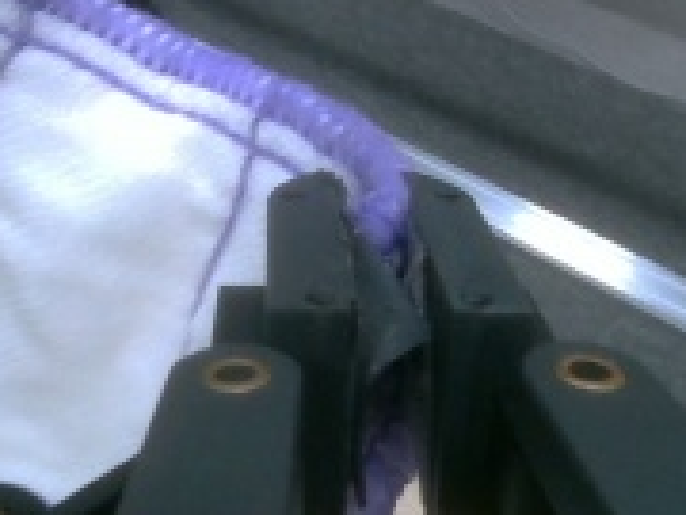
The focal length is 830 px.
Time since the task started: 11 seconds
Q: Is the spot at (x=24, y=310) less than 0.1 meters away from where the picture was taken? Return JSON.
A: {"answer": false}
Q: Let me know the depth of the spot at (x=28, y=314). (in meters) Return JSON.
A: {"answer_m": 0.14}
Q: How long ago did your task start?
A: 11 seconds ago
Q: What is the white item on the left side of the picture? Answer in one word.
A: Cloth
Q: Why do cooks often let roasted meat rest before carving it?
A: Resting helps the meat keep more of its juices when it is cut.
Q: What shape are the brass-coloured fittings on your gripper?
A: They are round rings with a hole in the middle.
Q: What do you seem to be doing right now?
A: Gripping a cloth's edge
Q: distance from camera to the cloth at (x=51, y=242)? (in meters) Return JSON.
A: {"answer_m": 0.13}
